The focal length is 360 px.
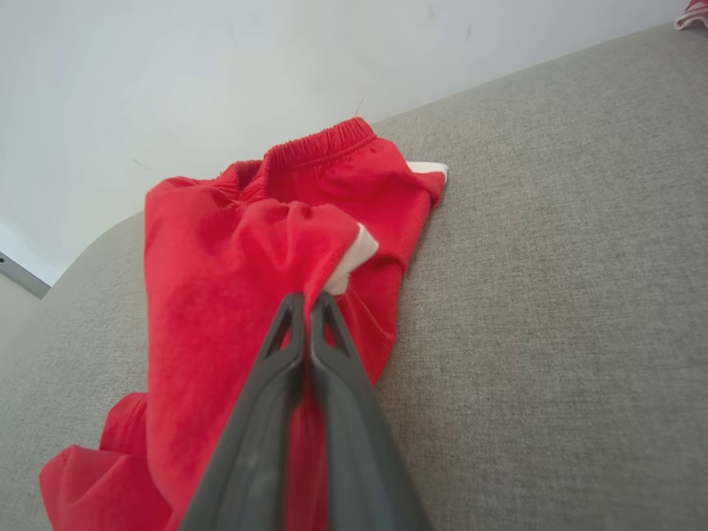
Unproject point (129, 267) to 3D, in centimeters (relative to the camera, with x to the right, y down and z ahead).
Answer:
(-21.4, 0.1, 32.6)

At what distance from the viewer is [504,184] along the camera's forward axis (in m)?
0.19

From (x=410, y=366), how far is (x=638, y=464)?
0.07 m

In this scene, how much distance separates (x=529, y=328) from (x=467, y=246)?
0.05 metres

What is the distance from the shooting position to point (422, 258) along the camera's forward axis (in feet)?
0.58

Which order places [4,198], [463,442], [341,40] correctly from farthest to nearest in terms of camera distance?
1. [4,198]
2. [341,40]
3. [463,442]

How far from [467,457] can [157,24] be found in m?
0.56

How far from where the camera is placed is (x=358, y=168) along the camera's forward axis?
195 mm

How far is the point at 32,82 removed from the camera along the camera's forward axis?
519mm

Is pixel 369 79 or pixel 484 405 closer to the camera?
pixel 484 405

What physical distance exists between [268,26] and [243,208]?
36.9 centimetres

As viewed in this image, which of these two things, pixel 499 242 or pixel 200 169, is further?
pixel 200 169

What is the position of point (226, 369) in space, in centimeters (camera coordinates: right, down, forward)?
(-4.3, 3.5, 11.5)

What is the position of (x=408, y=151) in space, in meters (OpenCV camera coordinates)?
(0.037, -0.078, 0.260)

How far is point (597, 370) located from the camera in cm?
11.6

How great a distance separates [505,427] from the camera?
115 millimetres

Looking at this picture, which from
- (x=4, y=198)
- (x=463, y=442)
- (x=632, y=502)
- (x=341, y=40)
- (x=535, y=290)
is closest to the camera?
(x=632, y=502)

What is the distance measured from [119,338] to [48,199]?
667 mm

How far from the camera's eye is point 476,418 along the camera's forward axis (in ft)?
0.39

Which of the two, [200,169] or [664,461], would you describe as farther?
[200,169]

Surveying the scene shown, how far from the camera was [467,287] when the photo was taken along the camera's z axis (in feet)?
0.51

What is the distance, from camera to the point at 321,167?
200 millimetres

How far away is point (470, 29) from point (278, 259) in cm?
38.9
